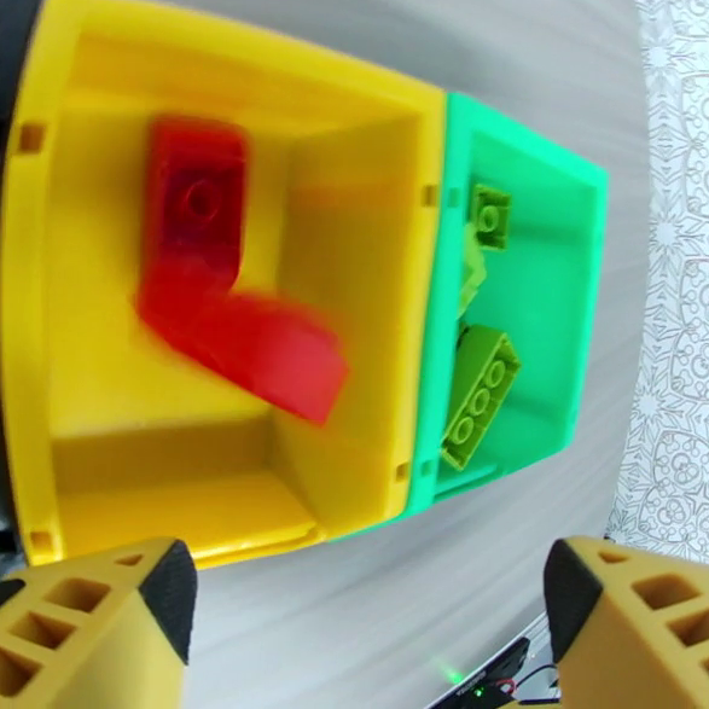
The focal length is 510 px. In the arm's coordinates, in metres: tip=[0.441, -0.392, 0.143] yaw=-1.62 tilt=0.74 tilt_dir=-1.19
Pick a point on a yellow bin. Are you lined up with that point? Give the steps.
Yellow bin: pixel (132, 445)
Going straight down, the gripper lands at: (156, 409)
Error right in the image ≈ -0.012 m
Error up in the image ≈ -0.013 m
Image right, in the arm's axes = (cos(yaw), sin(yaw)) = (cos(-1.62), sin(-1.62)) = (-0.049, -0.999)
Image up, in the arm's axes = (-sin(yaw), cos(yaw)) = (0.999, -0.049)
Move = error right · image right + error up · image up = -0.012 · (-0.049, -0.999) + (-0.013) · (0.999, -0.049) = (-0.012, 0.013) m
Goal = tip + move = (0.441, -0.392) + (-0.012, 0.013) = (0.429, -0.379) m
Length of the move = √((-0.012)² + 0.013²) = 0.018 m
Lined up (within 0.02 m)? 0.018 < 0.02, so yes
